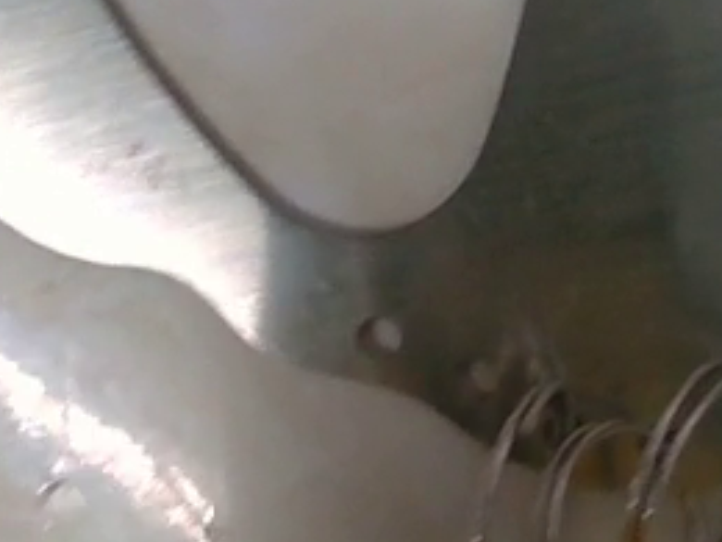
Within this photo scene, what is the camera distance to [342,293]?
0.105 meters

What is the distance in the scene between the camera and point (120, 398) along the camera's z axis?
0.359 feet

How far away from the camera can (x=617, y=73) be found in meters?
0.100

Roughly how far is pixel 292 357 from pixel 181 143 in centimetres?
2.3

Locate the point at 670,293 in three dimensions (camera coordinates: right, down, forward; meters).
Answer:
(0.029, 0.002, 0.101)

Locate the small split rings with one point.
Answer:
[612, 529]

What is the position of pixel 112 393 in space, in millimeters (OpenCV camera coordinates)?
(-25, 12, 109)

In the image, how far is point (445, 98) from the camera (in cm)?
10.2

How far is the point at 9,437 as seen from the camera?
111 mm

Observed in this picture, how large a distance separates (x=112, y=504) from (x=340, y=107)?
4.6 centimetres

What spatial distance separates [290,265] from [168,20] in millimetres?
26

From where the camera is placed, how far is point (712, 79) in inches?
3.90

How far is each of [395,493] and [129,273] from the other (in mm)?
34

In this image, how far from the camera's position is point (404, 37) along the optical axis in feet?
0.335

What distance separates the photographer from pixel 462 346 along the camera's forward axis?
0.104m
